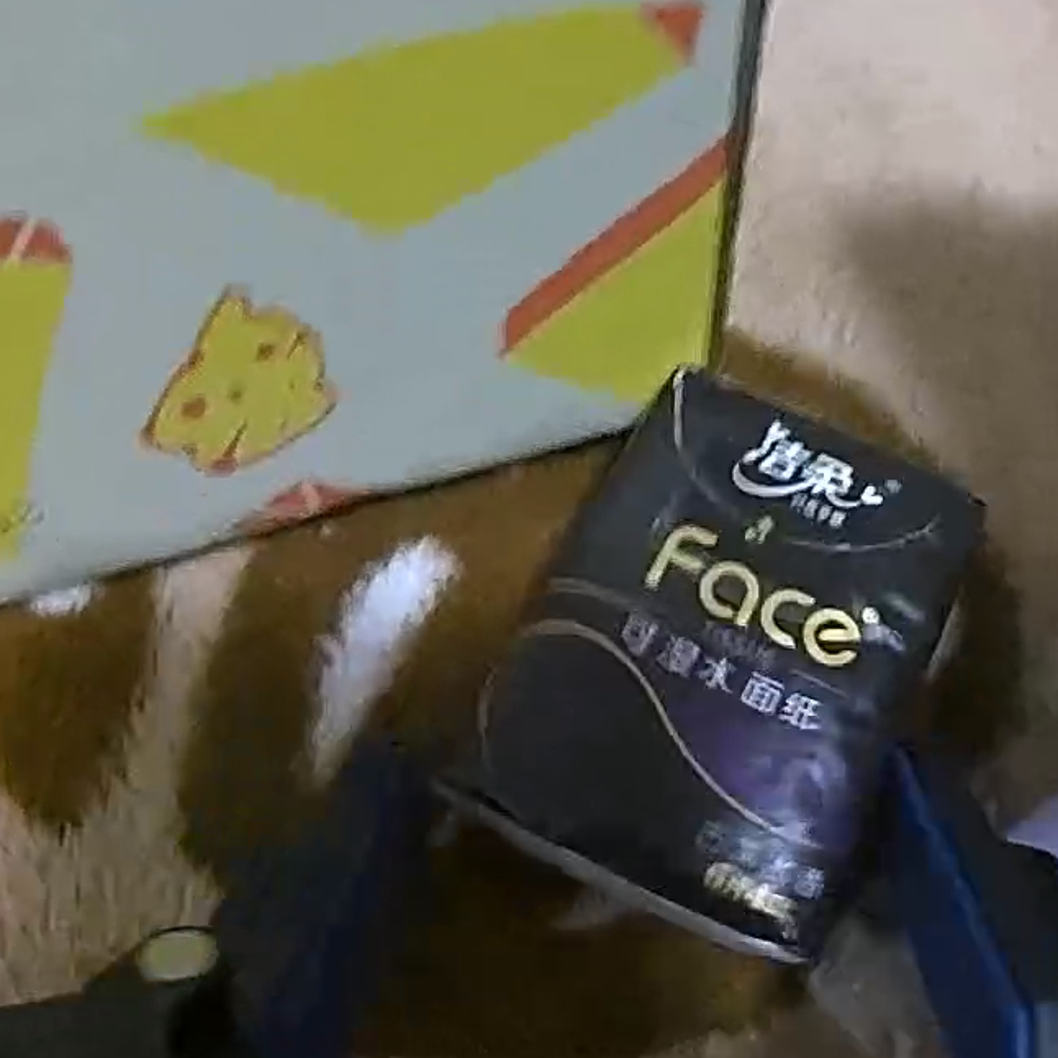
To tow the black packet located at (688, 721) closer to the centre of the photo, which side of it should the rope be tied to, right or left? left
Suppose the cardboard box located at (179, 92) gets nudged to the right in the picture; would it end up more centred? yes
